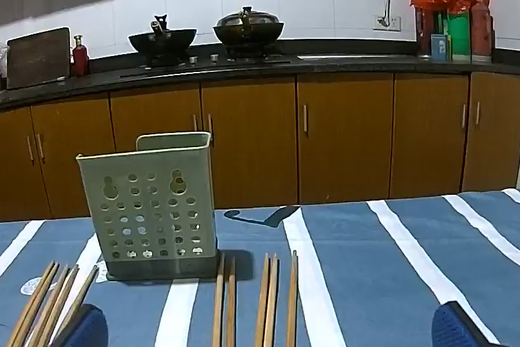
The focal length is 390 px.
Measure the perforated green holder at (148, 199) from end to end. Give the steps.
Actual size ≈ 16.0 cm
Endpoints: (142, 135), (153, 279)
Apparent size = √((153 - 142)² + (279 - 135)²) = 144 px
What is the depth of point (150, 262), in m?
0.409
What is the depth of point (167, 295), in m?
0.386
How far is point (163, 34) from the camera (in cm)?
154.2
